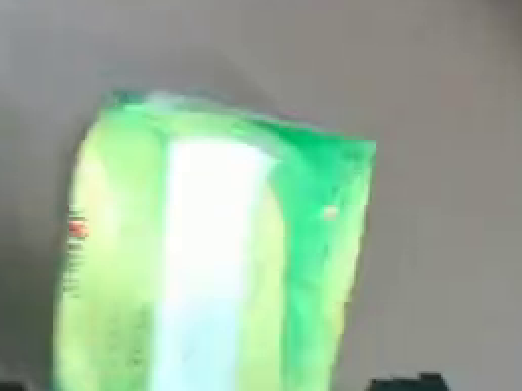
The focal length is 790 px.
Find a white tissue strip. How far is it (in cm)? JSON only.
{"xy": [213, 175], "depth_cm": 28.0}
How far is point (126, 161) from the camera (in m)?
0.284
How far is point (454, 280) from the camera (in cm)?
38.6
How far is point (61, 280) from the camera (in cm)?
29.4
